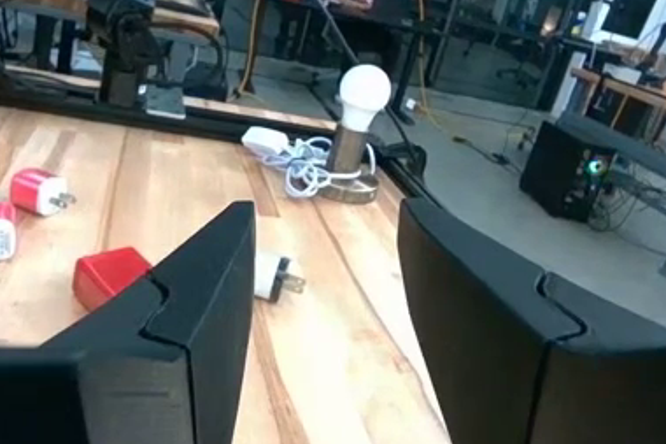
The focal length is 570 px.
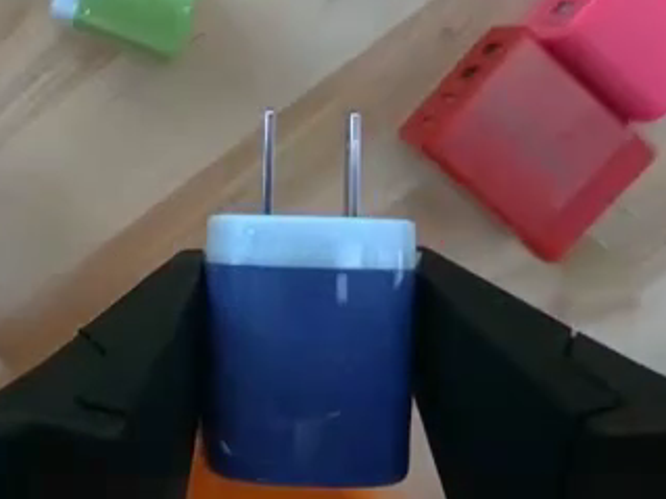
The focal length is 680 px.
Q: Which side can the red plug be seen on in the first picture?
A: Left.
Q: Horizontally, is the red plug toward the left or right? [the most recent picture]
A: Right.
